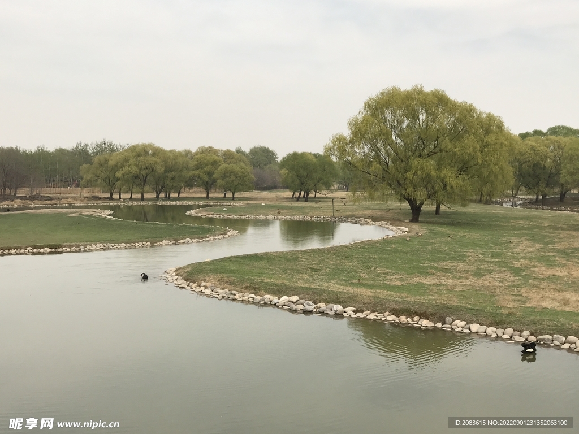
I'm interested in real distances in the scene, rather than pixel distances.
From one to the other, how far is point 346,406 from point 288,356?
131 inches

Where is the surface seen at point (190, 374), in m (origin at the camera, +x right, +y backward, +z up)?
(-2.40, -12.47, -3.83)

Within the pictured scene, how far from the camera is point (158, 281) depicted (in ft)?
77.2

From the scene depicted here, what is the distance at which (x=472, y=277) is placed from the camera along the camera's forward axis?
22234mm

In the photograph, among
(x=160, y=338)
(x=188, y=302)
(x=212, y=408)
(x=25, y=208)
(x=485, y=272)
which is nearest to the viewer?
(x=212, y=408)

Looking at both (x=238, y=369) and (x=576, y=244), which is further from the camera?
(x=576, y=244)

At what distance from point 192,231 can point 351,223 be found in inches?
734

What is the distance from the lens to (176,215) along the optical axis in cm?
6656

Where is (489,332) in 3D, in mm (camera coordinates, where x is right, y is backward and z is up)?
(5762, -14789, -3333)

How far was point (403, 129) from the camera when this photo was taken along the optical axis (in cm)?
4722

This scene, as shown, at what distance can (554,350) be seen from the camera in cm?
1366

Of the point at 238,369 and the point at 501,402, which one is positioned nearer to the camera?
the point at 501,402

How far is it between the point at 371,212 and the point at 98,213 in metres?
33.2

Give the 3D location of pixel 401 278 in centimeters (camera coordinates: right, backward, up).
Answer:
(481, -2208, -266)

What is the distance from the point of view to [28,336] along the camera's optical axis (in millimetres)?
15766

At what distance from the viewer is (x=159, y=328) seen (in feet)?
53.7

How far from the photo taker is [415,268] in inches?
963

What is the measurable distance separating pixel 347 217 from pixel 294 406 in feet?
155

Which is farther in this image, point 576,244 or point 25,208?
point 25,208

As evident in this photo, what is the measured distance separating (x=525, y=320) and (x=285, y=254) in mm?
15308

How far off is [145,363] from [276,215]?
2004 inches

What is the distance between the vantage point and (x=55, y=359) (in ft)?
44.9

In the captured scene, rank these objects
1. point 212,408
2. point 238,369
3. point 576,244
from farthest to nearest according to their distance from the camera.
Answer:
point 576,244
point 238,369
point 212,408
